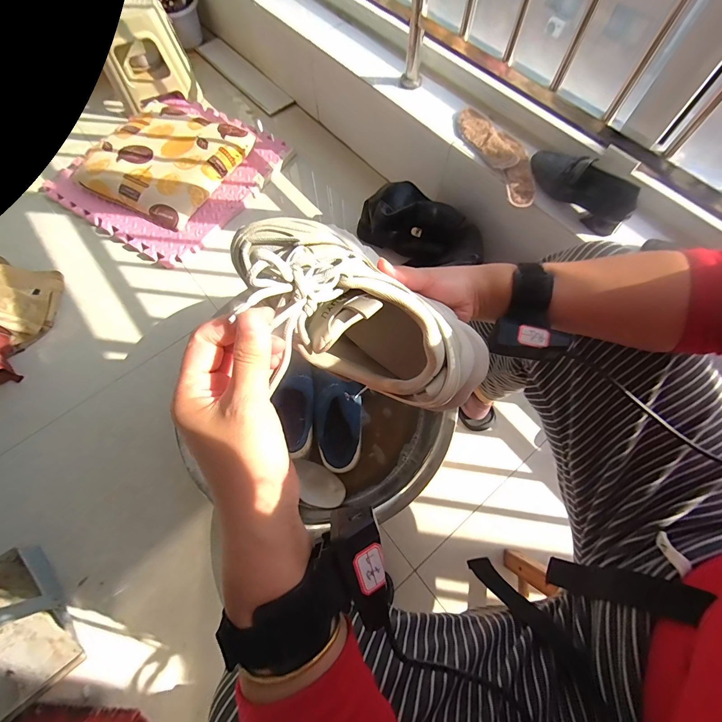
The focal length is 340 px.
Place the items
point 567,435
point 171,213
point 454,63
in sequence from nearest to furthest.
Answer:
1. point 567,435
2. point 454,63
3. point 171,213

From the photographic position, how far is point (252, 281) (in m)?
0.20

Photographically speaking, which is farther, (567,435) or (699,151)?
(699,151)

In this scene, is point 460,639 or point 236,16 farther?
point 236,16

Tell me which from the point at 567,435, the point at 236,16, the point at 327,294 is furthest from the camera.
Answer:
the point at 236,16

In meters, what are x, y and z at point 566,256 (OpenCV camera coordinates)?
(0.255, -0.130, 0.415)

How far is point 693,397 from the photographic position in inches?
13.64

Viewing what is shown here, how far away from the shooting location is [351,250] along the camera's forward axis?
0.29 m

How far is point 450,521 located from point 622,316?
58.5 cm

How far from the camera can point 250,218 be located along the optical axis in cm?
111.4

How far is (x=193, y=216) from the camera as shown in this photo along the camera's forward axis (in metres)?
1.08

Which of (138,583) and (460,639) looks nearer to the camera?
(460,639)

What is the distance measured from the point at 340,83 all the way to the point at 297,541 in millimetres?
1317

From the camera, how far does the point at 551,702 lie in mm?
298

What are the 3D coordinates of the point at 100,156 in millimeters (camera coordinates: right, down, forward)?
(-844, -664, 1085)

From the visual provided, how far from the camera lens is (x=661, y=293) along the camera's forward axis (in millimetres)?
301

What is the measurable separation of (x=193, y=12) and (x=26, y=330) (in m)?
1.49

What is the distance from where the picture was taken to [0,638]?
0.67m

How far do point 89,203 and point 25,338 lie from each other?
50.2cm

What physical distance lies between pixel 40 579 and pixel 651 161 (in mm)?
1434

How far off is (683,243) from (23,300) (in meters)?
1.64

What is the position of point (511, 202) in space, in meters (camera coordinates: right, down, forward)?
(0.350, -0.369, 0.780)

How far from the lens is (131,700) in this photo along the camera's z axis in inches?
24.44
